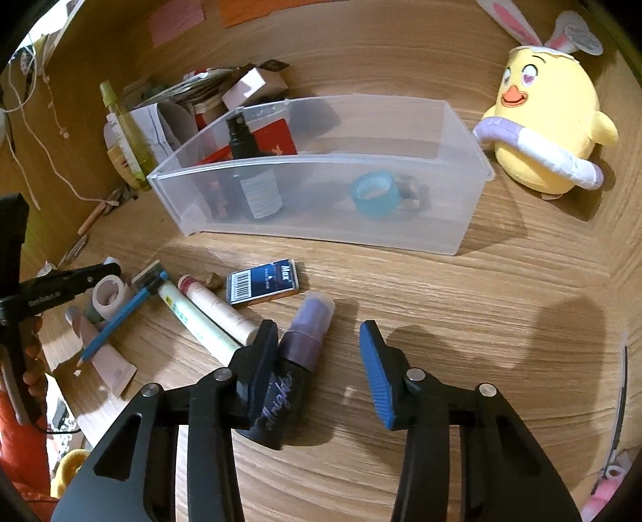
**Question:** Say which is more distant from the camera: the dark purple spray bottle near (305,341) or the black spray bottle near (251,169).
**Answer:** It would be the black spray bottle.

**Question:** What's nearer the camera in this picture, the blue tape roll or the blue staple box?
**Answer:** That would be the blue tape roll.

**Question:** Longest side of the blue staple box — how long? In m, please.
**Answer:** Probably 0.053 metres.

